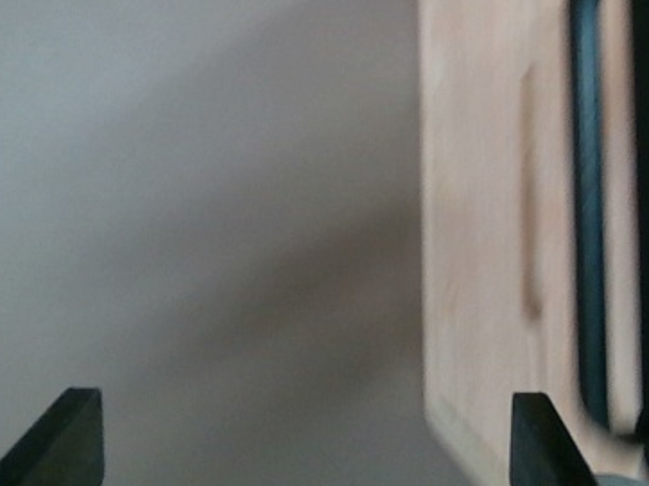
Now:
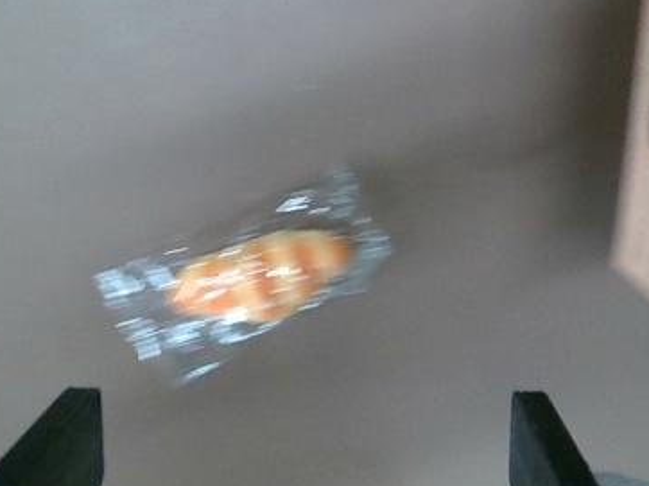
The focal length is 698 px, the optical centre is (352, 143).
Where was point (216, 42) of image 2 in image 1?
out of view
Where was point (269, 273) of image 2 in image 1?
out of view
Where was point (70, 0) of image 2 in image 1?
out of view
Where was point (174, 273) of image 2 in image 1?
out of view
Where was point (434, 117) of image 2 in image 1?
out of view
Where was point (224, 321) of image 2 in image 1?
out of view
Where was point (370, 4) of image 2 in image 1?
out of view
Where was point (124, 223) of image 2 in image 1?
out of view
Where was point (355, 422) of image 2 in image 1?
out of view
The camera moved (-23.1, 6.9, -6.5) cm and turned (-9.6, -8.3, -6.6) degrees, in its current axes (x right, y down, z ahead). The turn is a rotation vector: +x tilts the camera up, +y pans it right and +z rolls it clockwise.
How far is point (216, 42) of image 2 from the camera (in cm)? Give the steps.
Same point in image 1: out of view, so can't triangulate
Depth by eye ~ 49.7 cm
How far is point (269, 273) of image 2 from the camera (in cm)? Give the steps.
Same point in image 1: out of view, so can't triangulate
Depth by eye ~ 50.9 cm
